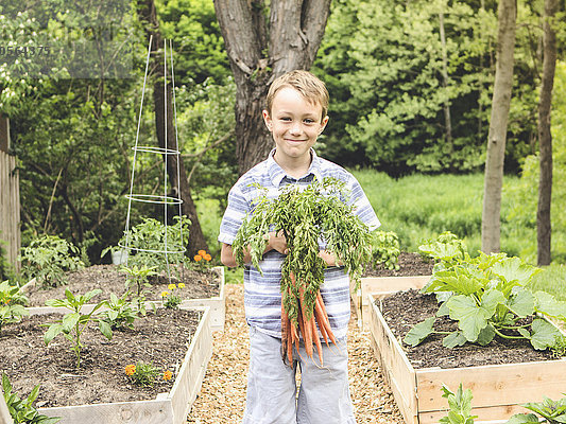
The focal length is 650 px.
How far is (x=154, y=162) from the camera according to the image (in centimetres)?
1036

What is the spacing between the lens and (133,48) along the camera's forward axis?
9120 mm

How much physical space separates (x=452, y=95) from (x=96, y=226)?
472 inches

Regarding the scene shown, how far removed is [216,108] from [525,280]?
7.73 meters

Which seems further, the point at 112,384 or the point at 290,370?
the point at 112,384

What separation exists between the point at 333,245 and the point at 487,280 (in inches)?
71.1

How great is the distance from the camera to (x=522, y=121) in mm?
18635

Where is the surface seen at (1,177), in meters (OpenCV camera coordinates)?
(-3.19, -0.39, 7.40)

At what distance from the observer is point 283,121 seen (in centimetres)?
246

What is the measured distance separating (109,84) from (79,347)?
264 inches

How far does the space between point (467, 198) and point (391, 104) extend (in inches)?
146

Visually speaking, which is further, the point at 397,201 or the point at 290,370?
the point at 397,201

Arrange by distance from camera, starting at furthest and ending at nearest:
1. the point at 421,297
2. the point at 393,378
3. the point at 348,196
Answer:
1. the point at 421,297
2. the point at 393,378
3. the point at 348,196

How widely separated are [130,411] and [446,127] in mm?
17658

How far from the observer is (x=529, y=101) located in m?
19.0

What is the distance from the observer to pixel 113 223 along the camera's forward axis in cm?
1006

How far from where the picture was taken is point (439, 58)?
65.9 feet

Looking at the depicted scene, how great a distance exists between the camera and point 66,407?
3.09 meters

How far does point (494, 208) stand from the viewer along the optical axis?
8186 mm

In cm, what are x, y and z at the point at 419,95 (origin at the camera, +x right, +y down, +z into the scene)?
(420, -357, 1987)

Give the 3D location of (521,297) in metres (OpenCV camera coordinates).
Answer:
(1.35, 0.48, 3.66)

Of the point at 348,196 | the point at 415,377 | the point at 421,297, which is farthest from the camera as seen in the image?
the point at 421,297
